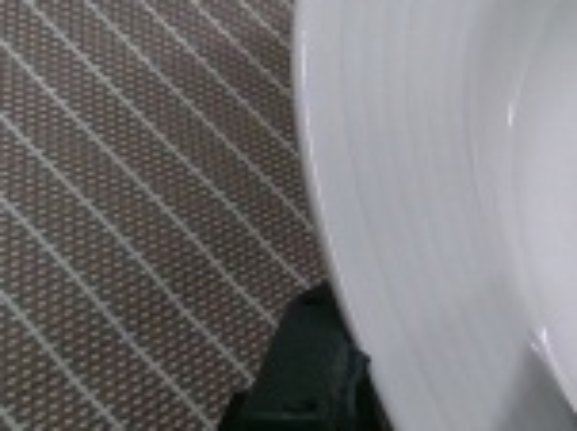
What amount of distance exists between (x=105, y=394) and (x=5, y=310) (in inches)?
0.91

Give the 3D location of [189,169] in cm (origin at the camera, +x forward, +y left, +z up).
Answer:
(19.0, 2.1, 1.0)

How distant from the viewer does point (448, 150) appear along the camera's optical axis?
11.2 cm

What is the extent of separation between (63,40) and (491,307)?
5.45 inches

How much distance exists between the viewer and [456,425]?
86mm

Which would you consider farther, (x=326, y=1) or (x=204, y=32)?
(x=204, y=32)

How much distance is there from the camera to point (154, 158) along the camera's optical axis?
0.189 meters

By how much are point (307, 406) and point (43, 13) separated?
15.6cm

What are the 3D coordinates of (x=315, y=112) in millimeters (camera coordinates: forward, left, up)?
(97, -3, 12)

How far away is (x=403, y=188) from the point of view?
0.326 ft

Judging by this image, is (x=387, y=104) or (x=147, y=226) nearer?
(x=387, y=104)

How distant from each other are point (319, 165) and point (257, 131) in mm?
112

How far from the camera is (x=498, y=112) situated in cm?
15.1

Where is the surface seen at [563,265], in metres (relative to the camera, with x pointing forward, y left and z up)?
(0.151, -0.052, -0.009)

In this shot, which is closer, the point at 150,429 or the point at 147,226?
the point at 150,429

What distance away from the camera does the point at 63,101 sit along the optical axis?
0.192 metres

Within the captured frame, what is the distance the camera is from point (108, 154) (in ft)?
0.610

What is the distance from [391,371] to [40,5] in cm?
15.2

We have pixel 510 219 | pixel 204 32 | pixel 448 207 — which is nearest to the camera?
pixel 448 207

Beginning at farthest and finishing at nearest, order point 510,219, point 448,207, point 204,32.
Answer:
point 204,32
point 510,219
point 448,207

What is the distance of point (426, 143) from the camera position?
0.108 metres

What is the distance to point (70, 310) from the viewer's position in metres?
0.160
